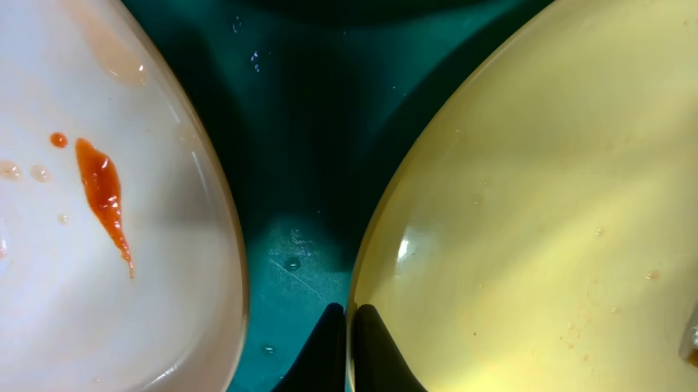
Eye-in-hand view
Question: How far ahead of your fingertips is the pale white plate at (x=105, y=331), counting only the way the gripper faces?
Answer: 0.010 m

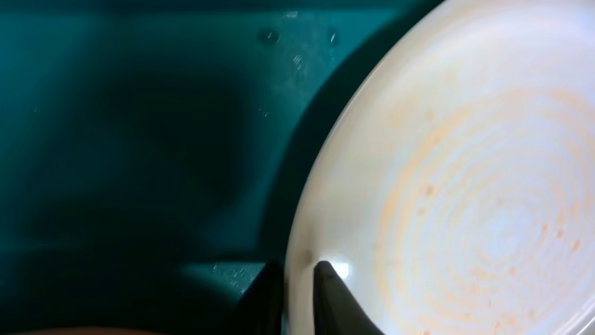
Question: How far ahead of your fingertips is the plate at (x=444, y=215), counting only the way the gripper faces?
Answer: 0.028 m

